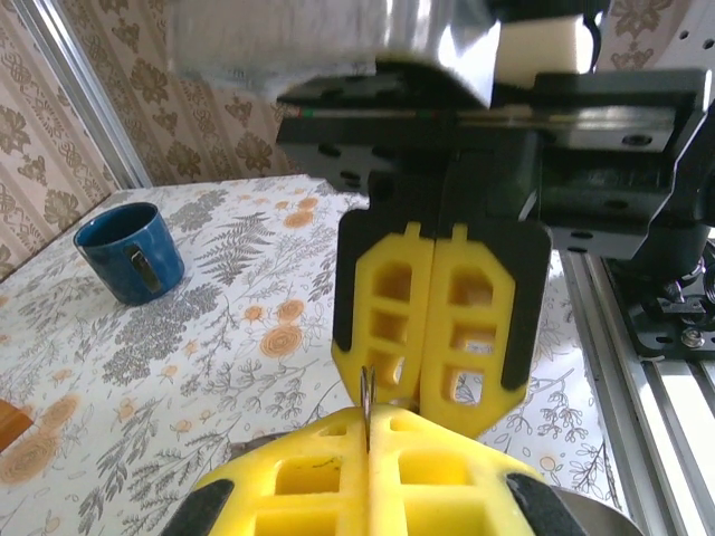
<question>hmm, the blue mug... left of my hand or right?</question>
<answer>The blue mug? left.</answer>
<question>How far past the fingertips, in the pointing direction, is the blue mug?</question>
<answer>About 0.330 m, forward only.</answer>
